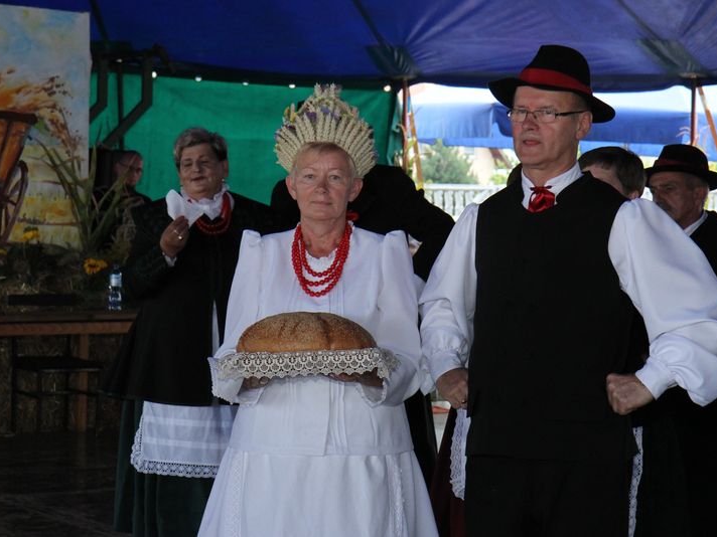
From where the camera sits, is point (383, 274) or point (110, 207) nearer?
point (383, 274)

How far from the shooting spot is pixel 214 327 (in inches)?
187

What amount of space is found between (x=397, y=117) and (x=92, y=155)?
10.7ft

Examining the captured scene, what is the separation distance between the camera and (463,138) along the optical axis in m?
13.5

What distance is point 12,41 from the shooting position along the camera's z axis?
9.61 meters

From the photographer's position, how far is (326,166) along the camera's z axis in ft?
11.5

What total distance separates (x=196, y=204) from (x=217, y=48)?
22.3 feet

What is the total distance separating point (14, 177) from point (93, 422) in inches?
76.1

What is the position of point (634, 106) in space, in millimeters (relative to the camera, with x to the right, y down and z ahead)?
(2622, -1543, 12433)

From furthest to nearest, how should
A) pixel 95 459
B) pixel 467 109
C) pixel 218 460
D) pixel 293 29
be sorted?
1. pixel 467 109
2. pixel 293 29
3. pixel 95 459
4. pixel 218 460

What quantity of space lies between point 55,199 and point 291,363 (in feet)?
22.5

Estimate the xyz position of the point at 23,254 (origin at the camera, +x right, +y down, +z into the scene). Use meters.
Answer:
(-2.34, -0.10, 9.12)

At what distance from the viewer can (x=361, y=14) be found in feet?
36.8

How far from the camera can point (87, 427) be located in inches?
357

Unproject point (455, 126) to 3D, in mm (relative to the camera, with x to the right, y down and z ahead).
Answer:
(999, -1466, 13464)

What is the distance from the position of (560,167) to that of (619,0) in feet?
26.2

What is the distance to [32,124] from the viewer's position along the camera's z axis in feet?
31.6

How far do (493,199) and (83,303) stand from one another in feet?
20.3

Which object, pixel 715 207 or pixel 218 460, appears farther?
pixel 715 207

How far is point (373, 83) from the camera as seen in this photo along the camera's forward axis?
1197 centimetres

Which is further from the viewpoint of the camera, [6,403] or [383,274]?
[6,403]

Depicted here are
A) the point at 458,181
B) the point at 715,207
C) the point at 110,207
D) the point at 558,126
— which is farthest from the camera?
the point at 458,181

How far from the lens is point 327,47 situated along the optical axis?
38.2 feet
